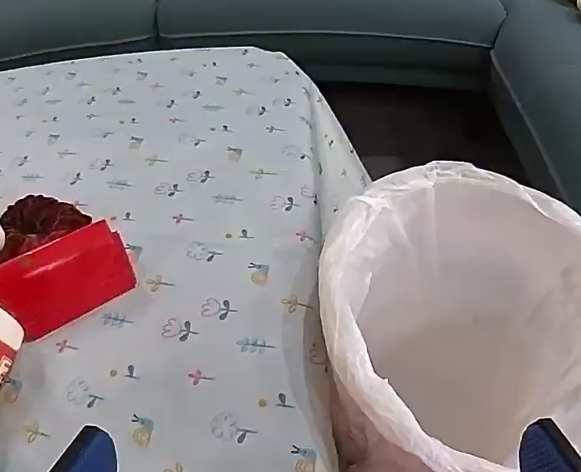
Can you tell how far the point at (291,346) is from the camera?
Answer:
30.9 centimetres.
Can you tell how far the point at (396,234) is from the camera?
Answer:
39.7 centimetres.
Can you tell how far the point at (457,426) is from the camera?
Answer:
45.1 centimetres.
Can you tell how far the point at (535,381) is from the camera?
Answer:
41.6 centimetres.
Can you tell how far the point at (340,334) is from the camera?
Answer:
27.6 centimetres.
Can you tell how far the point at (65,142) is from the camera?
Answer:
45.9 centimetres.
